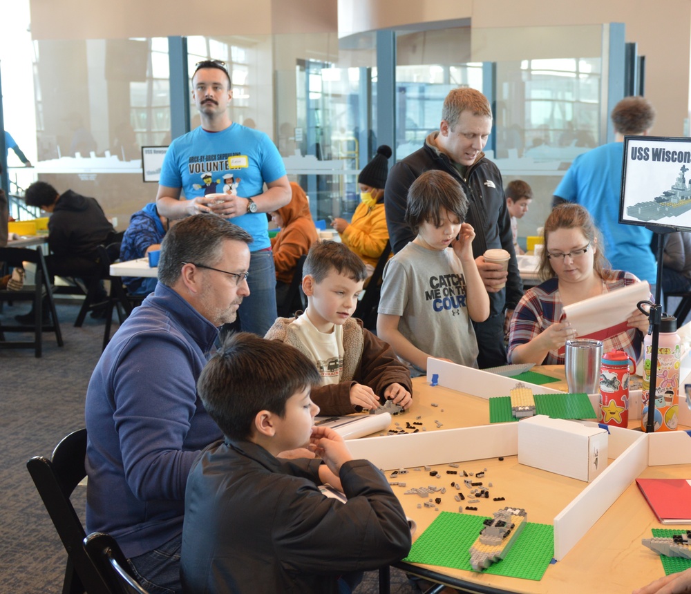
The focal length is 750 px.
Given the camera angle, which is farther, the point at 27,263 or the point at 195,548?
the point at 27,263

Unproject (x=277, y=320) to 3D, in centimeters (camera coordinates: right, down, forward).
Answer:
(-20, 7, 219)

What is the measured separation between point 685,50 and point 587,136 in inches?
91.1

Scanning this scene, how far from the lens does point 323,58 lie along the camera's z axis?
7.02 metres

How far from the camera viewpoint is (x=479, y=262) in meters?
2.70

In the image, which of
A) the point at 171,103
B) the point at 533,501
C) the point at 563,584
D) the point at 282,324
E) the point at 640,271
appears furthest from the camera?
the point at 171,103

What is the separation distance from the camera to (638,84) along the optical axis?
7621mm

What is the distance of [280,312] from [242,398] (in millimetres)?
3639

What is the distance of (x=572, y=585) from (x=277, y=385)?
579 millimetres

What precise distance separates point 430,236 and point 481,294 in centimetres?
26

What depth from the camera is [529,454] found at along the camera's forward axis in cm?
166

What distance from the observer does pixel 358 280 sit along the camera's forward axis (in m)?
2.21

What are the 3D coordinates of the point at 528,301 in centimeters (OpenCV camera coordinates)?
(62, 2, 254)

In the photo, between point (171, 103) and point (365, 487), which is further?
point (171, 103)

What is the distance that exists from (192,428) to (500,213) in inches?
73.3

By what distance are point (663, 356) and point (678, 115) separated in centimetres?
723

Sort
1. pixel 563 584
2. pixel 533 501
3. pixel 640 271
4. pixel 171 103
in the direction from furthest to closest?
pixel 171 103 > pixel 640 271 > pixel 533 501 > pixel 563 584

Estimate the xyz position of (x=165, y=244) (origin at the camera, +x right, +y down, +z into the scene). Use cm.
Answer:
(-44, -13, 184)

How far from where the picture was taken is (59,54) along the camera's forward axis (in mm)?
7332

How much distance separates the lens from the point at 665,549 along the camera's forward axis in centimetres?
127

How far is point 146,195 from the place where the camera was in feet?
24.5

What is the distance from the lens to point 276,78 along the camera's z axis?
6.98 m

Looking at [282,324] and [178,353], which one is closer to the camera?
[178,353]
